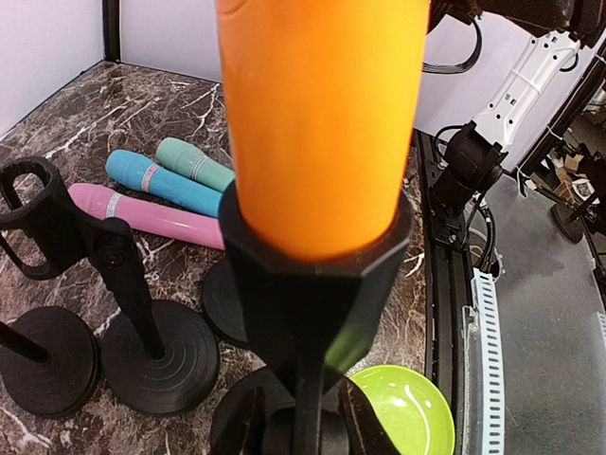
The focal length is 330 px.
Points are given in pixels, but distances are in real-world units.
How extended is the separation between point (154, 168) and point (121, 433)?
29.1cm

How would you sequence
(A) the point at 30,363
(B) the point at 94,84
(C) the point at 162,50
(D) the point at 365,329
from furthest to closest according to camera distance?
(C) the point at 162,50 → (B) the point at 94,84 → (A) the point at 30,363 → (D) the point at 365,329

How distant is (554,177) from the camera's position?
2493mm

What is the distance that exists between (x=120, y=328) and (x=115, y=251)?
17.4 centimetres

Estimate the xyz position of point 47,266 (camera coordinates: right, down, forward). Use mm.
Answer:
(-109, 17, 114)

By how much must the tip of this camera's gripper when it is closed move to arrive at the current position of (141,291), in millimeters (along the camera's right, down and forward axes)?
(-88, -19, 73)

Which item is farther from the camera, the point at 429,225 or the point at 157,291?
the point at 429,225

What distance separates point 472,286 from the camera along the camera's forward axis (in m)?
0.409

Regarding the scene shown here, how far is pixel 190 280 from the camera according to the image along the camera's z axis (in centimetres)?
32.9

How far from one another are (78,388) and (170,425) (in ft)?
0.294

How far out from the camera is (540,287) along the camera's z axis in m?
0.444

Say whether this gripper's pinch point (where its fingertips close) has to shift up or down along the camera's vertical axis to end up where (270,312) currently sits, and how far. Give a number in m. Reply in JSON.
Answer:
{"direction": "up", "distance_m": 0.037}

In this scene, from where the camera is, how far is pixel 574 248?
548mm

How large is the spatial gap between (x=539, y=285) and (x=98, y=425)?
0.643 metres

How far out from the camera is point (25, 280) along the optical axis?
270 mm

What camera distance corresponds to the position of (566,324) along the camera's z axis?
1.335 feet

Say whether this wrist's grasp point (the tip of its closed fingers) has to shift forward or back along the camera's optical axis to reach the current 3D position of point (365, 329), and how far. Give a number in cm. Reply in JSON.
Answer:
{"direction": "back", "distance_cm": 2.3}

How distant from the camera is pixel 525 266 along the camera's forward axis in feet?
1.523

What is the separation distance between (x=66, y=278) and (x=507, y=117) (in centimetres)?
56.1

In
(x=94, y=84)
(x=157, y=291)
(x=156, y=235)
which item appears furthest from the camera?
(x=94, y=84)

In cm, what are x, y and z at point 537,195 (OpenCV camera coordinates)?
(58.3, -8.0, 63.0)

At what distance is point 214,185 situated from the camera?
15.12 inches

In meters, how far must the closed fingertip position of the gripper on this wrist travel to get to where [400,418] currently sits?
0.251

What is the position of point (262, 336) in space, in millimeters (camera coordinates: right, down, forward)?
(-8, 25, 74)

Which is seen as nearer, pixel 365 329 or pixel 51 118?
pixel 365 329

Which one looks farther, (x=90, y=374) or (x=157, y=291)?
(x=157, y=291)
